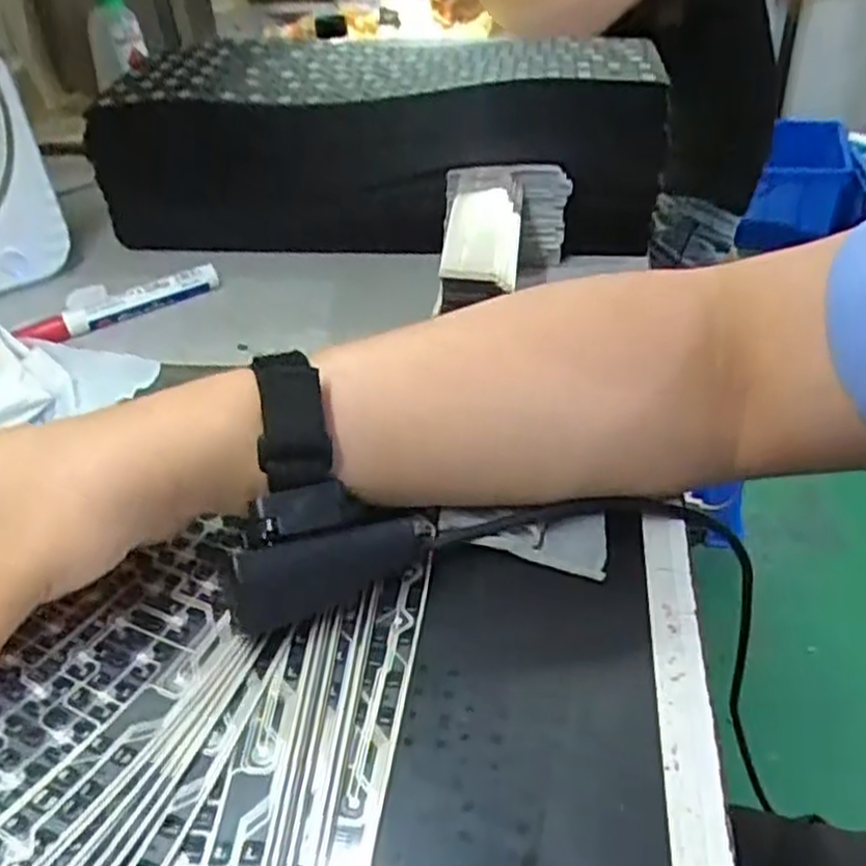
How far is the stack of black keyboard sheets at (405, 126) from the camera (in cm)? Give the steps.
Edge pixels: (86, 148), (664, 148)
Actual span across the line of sight ~ 40.4 cm
Span in the image = 664 - 86 = 578 px
Focal length ~ 790 px
Depth = focal length * actual span / span in the image = 790 * 40.4 / 578 = 55.2 cm
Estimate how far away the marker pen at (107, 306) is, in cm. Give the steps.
Edge pixels: (20, 339), (217, 272)
Actual span across the line of sight ~ 13.2 cm
Span in the image = sqrt((217 - 20)**2 + (339 - 272)**2) = 208 px
Depth = focal length * actual span / span in the image = 790 * 13.2 / 208 = 50.1 cm
